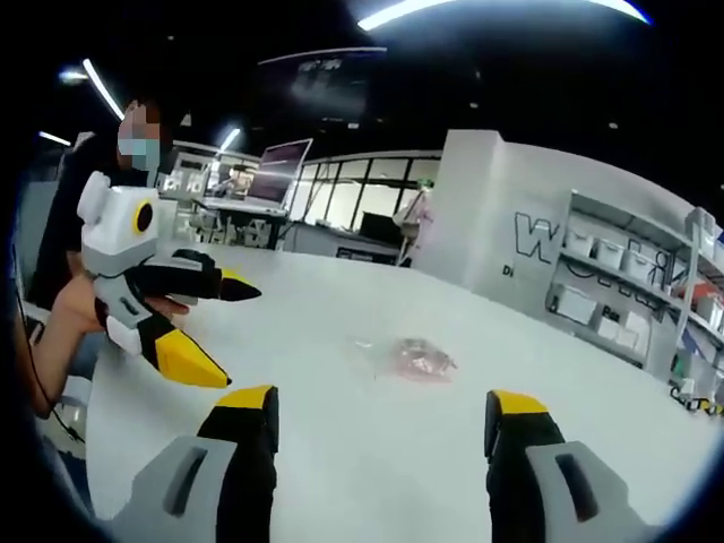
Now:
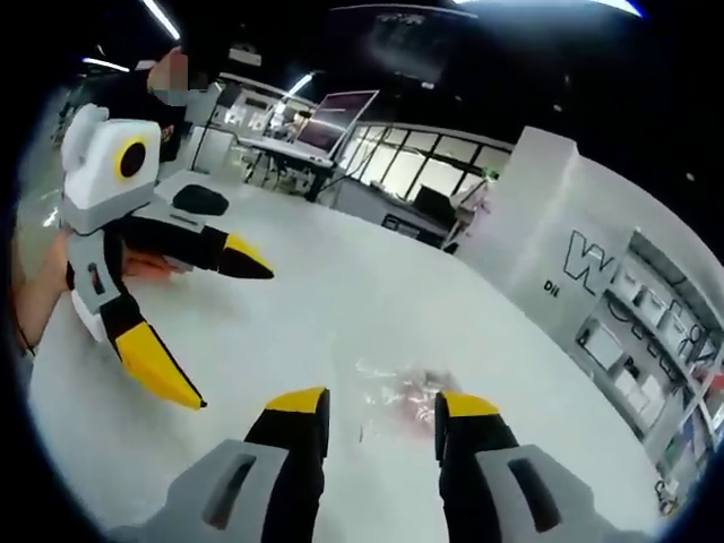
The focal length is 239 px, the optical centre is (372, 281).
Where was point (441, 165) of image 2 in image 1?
[378, 188]
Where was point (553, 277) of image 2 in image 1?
[509, 261]
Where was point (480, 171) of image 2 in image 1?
[415, 184]
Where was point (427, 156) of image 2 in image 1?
[362, 183]
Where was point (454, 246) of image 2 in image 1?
[408, 260]
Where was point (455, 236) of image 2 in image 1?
[406, 252]
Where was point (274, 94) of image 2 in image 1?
[207, 152]
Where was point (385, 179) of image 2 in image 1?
[328, 215]
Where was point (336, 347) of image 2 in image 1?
[333, 339]
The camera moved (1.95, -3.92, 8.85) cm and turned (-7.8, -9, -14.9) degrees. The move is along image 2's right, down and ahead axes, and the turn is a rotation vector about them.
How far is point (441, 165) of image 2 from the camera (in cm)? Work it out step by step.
In image 1: (378, 188)
Lens distortion: too large to triangulate
Depth: about 354.8 cm
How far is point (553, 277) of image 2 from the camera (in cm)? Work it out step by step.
In image 1: (509, 261)
Lens distortion: too large to triangulate
Depth: about 197.4 cm
